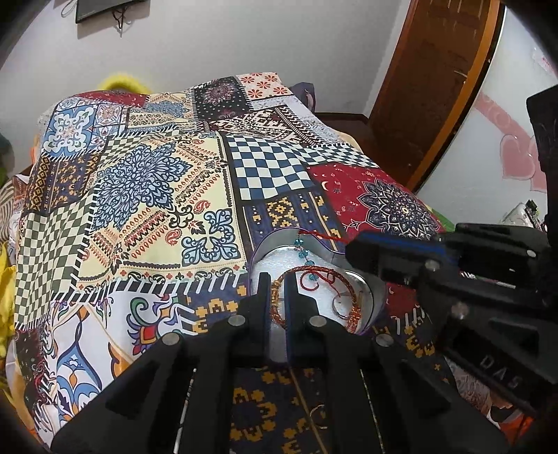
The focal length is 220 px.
Input: Estimate the camera's range to pixel (379, 215). Answer in cm. Tell me briefly.
Output: Estimated at 22 centimetres.
Input: I'd like the distance from the camera to pixel (361, 55). Answer in cm. Tell me briefly.
Output: Roughly 126 centimetres.
Input: Can you tell me whether pixel (357, 232) or pixel (318, 137) is closer to the camera? Tell me briefly.
Output: Pixel (357, 232), it seems.
Input: Kindly provide the distance between pixel (165, 235) and pixel (357, 232). Answer in cm. Answer in a sentence.
Output: That's roughly 18 centimetres.
